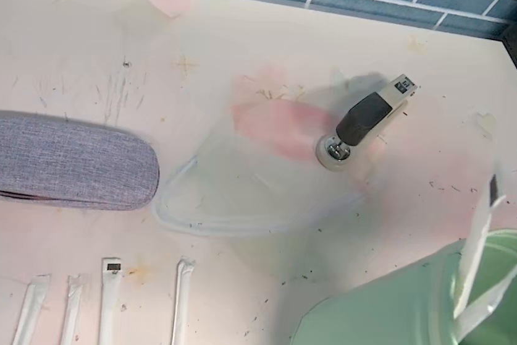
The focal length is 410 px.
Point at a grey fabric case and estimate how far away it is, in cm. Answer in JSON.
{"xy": [24, 157], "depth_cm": 31.2}
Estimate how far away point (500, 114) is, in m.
0.551
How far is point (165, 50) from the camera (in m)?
0.444
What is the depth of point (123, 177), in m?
0.330
